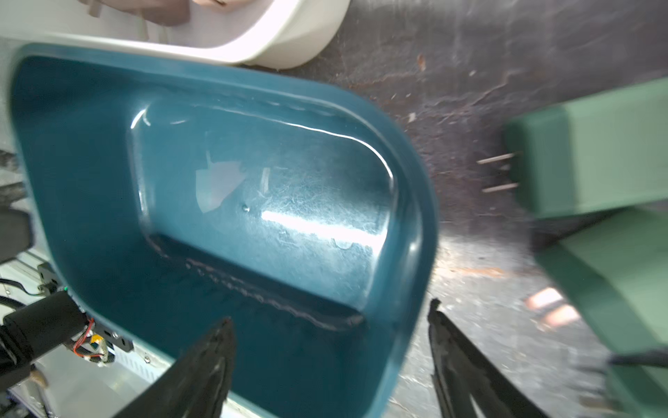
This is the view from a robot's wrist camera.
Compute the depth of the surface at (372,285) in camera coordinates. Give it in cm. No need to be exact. 16 cm
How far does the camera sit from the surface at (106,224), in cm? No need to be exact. 19 cm
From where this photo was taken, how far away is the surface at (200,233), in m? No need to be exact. 0.21 m
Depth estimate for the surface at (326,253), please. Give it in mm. 170 mm
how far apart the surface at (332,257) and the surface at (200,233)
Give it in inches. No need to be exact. 5 in
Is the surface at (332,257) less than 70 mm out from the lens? no
